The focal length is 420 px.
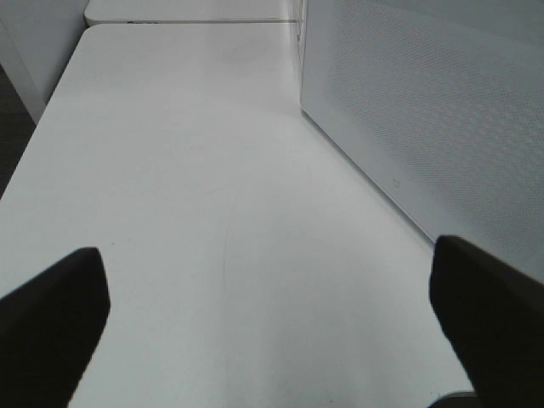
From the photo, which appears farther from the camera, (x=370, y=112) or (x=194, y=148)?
(x=194, y=148)

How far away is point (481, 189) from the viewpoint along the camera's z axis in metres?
0.332

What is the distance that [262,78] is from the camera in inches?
23.69

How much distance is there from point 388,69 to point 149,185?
0.919ft

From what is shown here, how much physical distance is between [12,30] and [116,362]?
40.4cm

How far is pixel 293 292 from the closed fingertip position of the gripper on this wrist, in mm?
277

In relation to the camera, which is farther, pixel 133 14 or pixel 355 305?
pixel 133 14

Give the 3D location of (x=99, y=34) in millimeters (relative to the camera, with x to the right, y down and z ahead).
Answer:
(-273, -242, 677)

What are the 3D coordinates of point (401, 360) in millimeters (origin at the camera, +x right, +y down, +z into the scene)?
(109, 145, 350)

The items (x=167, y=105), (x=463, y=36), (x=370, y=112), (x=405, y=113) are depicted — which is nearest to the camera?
(x=463, y=36)

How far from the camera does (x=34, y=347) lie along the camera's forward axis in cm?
8.4

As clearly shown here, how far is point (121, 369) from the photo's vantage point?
34.7 cm

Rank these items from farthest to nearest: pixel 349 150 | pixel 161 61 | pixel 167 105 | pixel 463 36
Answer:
pixel 161 61 → pixel 167 105 → pixel 349 150 → pixel 463 36

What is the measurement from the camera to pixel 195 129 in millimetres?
533

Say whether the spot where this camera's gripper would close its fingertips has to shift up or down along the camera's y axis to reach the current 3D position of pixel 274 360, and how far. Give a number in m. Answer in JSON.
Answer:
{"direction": "down", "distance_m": 0.114}

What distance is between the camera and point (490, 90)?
0.290m

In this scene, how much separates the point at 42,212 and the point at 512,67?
1.464 feet

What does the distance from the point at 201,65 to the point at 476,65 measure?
42.1 centimetres

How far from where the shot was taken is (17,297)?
0.287ft

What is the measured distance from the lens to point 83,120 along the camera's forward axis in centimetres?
54.4

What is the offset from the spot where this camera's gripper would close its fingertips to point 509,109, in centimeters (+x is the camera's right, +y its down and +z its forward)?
(16.0, -8.3, 16.2)

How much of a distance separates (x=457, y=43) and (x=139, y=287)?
334mm

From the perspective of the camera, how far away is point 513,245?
1.062 ft

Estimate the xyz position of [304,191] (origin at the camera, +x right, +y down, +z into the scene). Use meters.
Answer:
(0.038, 0.007, 0.467)

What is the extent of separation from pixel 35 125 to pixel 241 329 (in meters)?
0.441

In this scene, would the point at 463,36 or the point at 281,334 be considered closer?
the point at 463,36

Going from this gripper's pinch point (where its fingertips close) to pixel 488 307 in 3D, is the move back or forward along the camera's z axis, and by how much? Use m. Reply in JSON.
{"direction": "back", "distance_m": 0.023}
